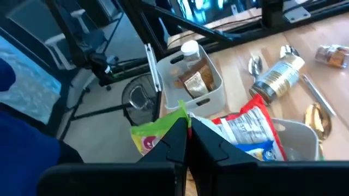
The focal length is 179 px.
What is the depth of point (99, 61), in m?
0.633
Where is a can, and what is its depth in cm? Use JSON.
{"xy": [278, 79], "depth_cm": 35.5}
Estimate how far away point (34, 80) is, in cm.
206.7
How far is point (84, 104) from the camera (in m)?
2.254
